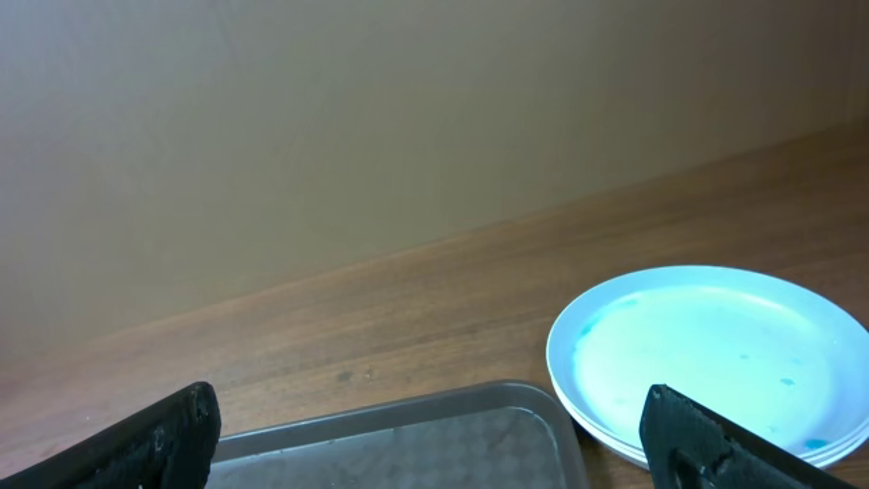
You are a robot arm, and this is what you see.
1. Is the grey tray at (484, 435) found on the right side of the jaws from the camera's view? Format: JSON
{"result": true}
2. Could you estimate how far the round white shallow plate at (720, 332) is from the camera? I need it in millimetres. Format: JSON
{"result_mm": 316}
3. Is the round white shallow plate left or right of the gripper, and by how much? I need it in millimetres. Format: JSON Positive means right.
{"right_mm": 208}
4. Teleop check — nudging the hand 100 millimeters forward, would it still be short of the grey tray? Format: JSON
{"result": true}
